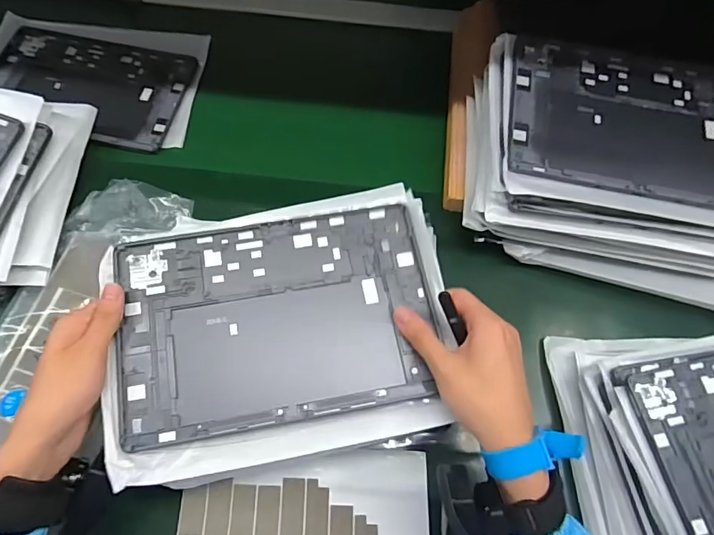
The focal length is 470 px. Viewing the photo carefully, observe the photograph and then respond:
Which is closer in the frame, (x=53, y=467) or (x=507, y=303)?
(x=53, y=467)

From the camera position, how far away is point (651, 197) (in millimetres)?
470

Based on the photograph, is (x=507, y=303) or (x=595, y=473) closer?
(x=595, y=473)

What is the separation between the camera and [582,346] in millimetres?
495

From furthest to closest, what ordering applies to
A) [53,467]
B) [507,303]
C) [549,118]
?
[507,303]
[549,118]
[53,467]

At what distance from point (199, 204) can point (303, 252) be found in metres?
0.19

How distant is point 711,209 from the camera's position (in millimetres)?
472

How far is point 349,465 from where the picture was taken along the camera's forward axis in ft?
1.43

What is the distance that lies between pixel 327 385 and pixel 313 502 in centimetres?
13.0

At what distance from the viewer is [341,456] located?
1.435 feet

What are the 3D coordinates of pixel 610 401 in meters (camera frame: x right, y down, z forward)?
(0.228, 0.121, 0.441)

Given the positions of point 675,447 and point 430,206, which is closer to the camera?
point 675,447

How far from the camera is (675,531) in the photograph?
0.40 meters

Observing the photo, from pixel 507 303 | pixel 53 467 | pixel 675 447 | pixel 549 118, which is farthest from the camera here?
pixel 507 303

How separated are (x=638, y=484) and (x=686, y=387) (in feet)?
0.32

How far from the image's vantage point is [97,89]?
584 millimetres

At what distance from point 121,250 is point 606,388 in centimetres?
45.0

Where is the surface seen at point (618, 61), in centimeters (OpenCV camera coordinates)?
(27.6, -21.9, 51.7)

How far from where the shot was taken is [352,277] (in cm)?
40.0

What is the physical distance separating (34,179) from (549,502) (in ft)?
1.79

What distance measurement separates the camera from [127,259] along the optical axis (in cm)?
38.2

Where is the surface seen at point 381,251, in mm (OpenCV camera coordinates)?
(20, -14, 408)

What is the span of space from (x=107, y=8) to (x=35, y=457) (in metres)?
0.66
